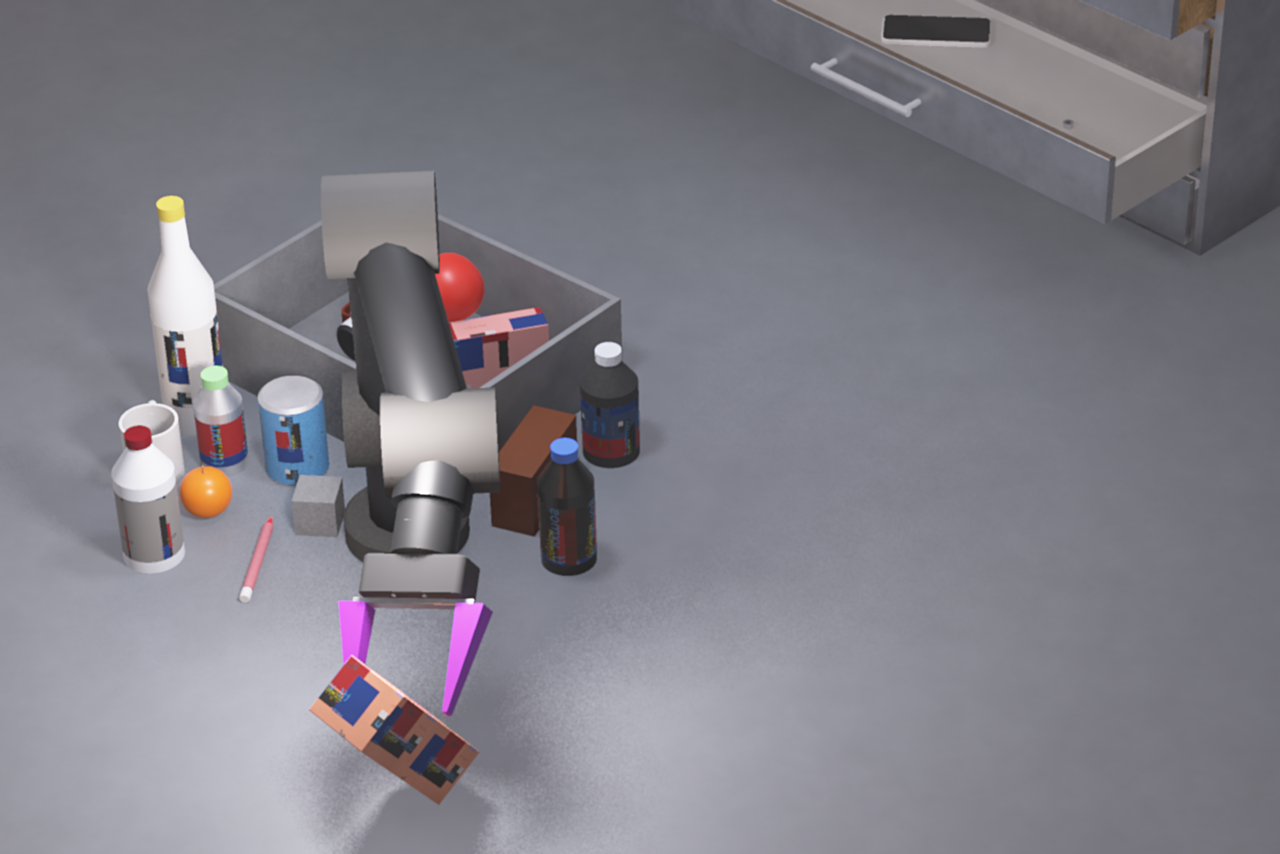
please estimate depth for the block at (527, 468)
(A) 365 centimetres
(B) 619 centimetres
A
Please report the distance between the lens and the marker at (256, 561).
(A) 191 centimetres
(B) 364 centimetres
B
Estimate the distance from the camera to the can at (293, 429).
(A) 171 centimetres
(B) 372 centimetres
B
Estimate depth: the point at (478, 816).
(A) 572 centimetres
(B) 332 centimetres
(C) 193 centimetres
B
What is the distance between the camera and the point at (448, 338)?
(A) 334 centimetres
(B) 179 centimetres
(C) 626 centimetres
A
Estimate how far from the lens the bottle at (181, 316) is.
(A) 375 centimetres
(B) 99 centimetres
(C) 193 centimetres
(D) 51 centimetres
A
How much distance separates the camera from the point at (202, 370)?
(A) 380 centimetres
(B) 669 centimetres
A
